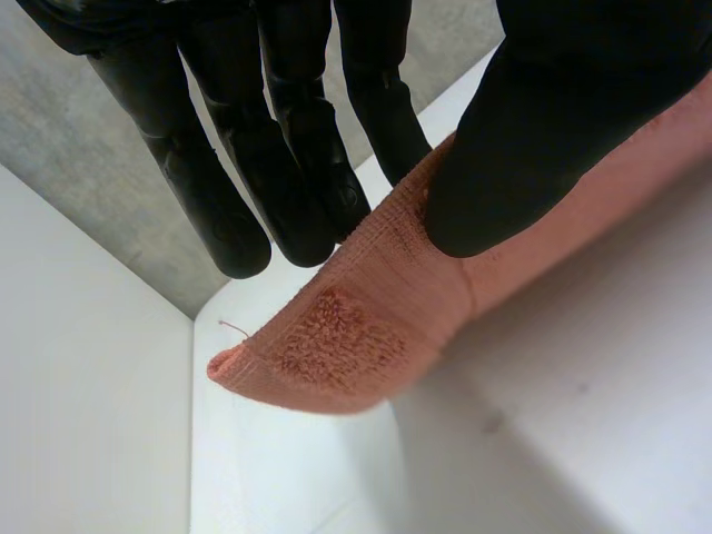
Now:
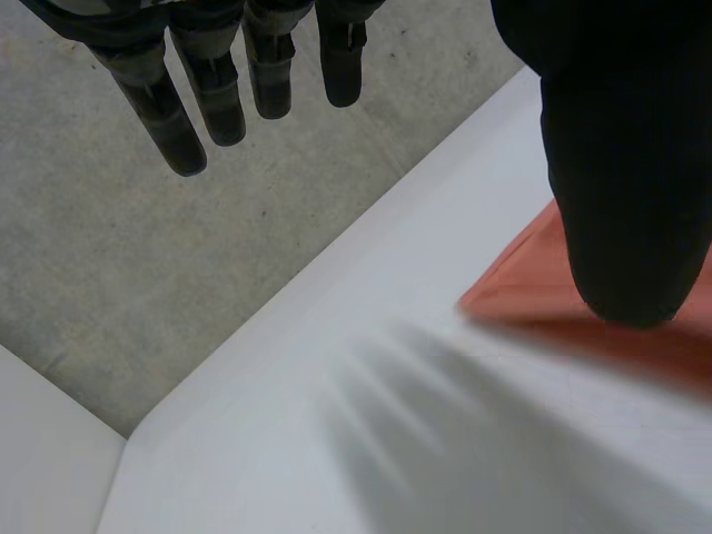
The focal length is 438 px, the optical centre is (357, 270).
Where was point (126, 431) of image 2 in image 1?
[192, 314]
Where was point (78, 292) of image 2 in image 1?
[150, 200]
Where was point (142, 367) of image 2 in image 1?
[202, 264]
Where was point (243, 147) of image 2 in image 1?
hidden
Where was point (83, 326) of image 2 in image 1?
[155, 229]
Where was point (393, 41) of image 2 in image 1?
out of view
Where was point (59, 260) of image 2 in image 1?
[135, 173]
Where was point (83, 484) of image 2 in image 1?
[175, 347]
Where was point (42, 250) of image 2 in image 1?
[121, 164]
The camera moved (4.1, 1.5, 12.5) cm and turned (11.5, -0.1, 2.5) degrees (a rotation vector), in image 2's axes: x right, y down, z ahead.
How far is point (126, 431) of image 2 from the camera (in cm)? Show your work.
Same point in image 1: (192, 314)
Lens distortion: small
Without the rotation = (192, 314) rotated by (-11.5, 0.1, -2.5) degrees = (190, 413)
Shift in x = 190 - 126 = 64 px
Pixels from centre = 190 - 357 = -167 px
Depth = (focal length × move right - pixels from centre × move ahead) / shift = (438 × 4.1 - (-167) × 12.5) / 64 = (1795.8 - (-2087.5)) / 64 = 3883.3 / 64 = 60.7 cm
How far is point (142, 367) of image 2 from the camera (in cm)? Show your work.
Same point in image 1: (202, 264)
Lens distortion: small
Without the rotation = (202, 264) rotated by (-11.5, 0.1, -2.5) degrees = (202, 360)
Shift in x = 202 - 142 = 60 px
Pixels from centre = 202 - 357 = -155 px
Depth = (focal length × move right - pixels from centre × move ahead) / shift = (438 × 4.1 - (-155) × 12.5) / 60 = (1795.8 - (-1937.5)) / 60 = 3733.3 / 60 = 62.2 cm
